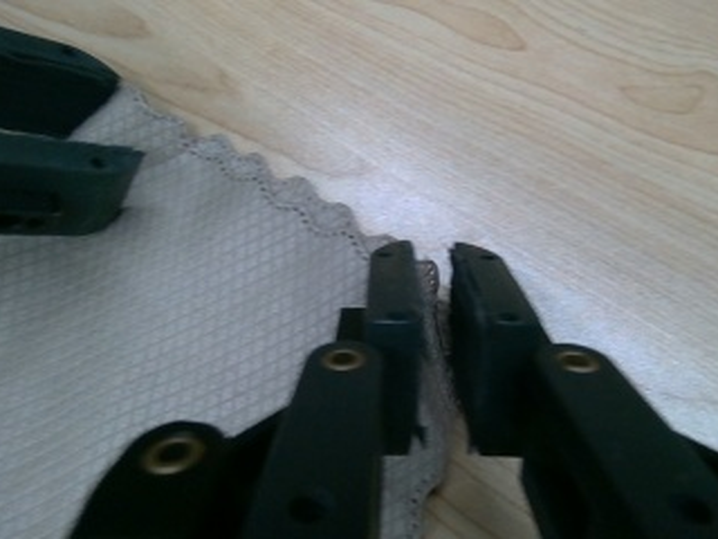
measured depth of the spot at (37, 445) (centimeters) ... 11.3
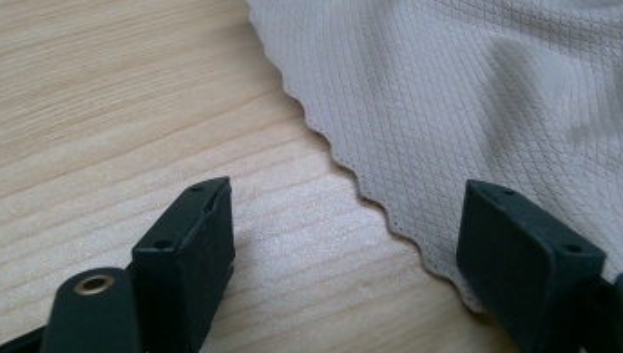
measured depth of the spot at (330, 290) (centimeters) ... 10.2
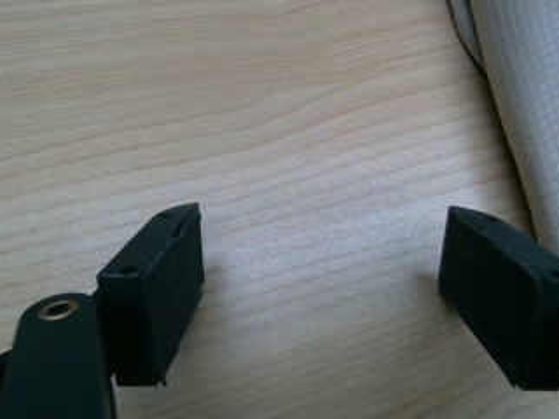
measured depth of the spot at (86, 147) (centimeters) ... 13.1
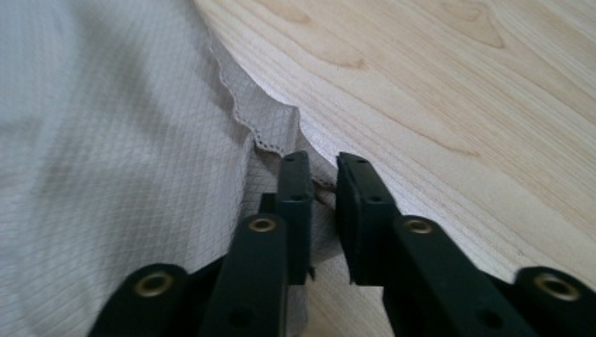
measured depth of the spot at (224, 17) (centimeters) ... 13.7
